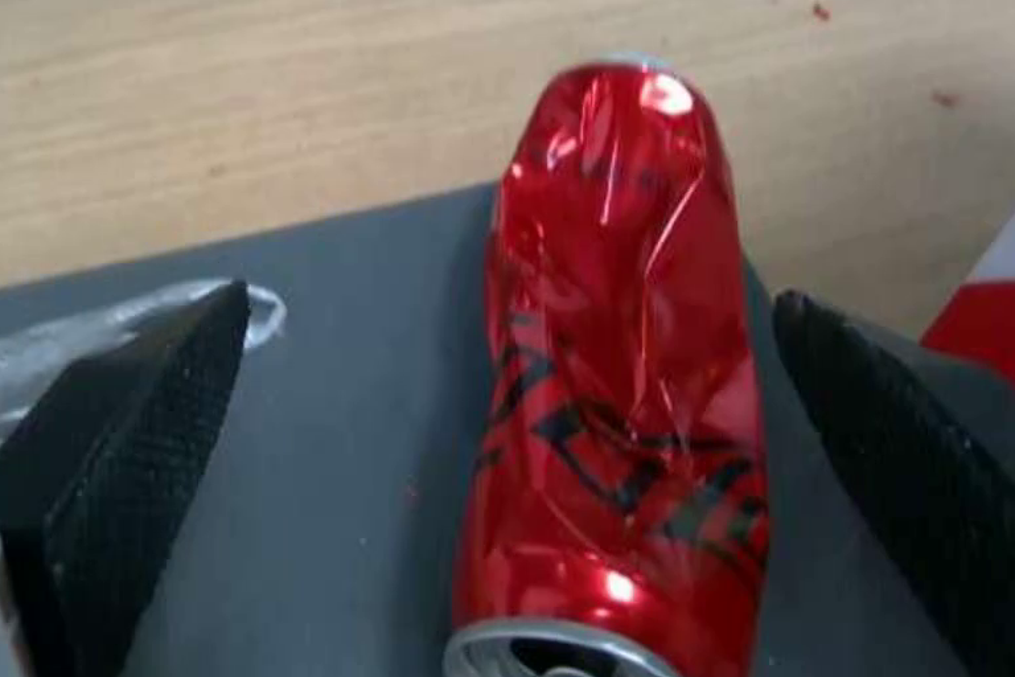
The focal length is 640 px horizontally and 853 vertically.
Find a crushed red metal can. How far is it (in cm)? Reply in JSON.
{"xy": [619, 378], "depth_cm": 14.8}
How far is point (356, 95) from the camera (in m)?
0.263
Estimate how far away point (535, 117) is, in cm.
19.1
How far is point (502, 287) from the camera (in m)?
0.163
